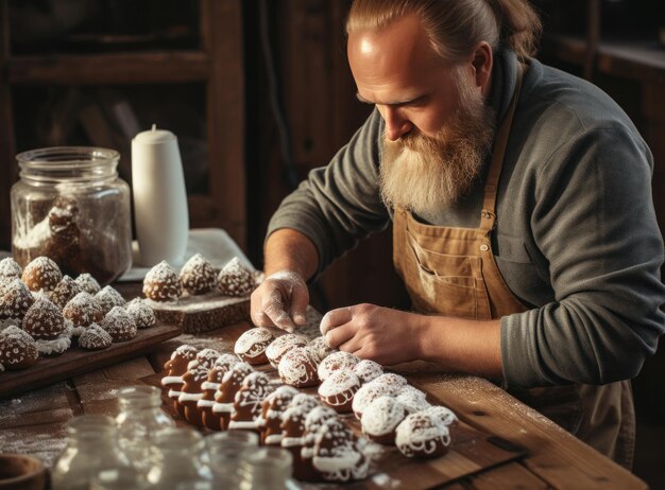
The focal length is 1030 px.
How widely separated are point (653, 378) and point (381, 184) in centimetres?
208

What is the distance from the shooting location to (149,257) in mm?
2855

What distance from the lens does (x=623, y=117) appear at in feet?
7.36

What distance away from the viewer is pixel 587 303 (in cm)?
206

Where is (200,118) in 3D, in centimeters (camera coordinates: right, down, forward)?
(-53, -51, 415)

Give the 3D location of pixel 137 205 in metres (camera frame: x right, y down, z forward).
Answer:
(-0.53, -0.11, 2.83)

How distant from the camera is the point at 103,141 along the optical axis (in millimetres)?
4051

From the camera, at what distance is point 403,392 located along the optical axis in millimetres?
1861

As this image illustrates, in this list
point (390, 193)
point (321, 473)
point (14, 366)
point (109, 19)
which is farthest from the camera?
point (109, 19)

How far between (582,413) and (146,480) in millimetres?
1316

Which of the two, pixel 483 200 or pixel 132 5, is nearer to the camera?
pixel 483 200

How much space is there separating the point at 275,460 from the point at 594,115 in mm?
1205

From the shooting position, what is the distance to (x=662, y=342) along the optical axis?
4000 millimetres

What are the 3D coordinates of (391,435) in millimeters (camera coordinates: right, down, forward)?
(99, 320, 1729)

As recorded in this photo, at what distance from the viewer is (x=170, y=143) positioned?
2.81 metres

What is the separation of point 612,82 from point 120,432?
3244mm

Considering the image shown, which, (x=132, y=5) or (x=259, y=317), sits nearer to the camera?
(x=259, y=317)

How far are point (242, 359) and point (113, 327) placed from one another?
284 mm

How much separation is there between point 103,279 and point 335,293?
6.89ft

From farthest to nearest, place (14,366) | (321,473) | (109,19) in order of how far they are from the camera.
(109,19), (14,366), (321,473)

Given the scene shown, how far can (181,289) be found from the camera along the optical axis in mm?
2461

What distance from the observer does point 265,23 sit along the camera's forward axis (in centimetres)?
420

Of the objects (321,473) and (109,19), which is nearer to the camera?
(321,473)
